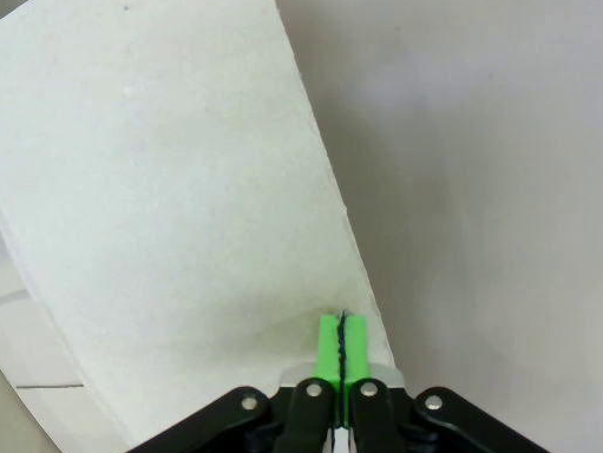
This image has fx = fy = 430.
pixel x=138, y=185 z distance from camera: 0.130 m
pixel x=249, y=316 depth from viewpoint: 0.147 m
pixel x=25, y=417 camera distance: 0.327 m
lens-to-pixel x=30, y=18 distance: 0.111 m
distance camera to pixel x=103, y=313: 0.144 m
